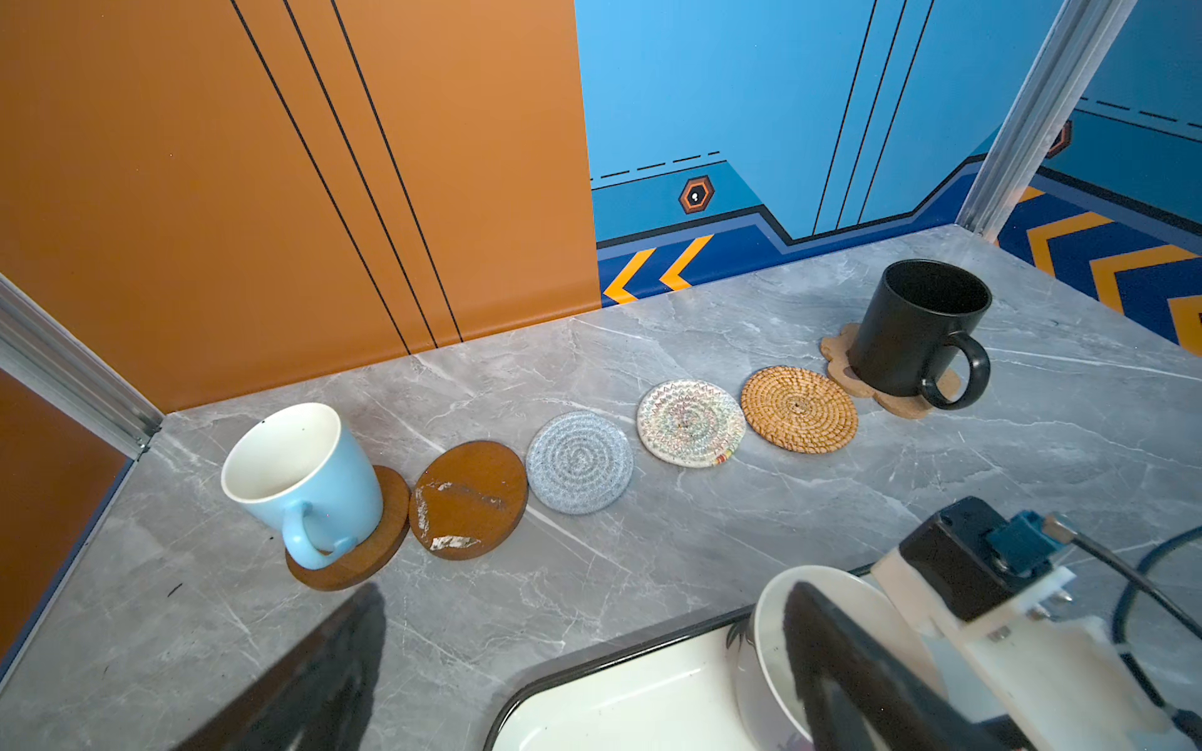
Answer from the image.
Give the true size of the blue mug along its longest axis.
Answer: Approximately 12 cm
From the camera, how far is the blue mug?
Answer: Approximately 32 cm
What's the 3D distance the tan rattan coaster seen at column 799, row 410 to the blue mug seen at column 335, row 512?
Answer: Approximately 42 cm
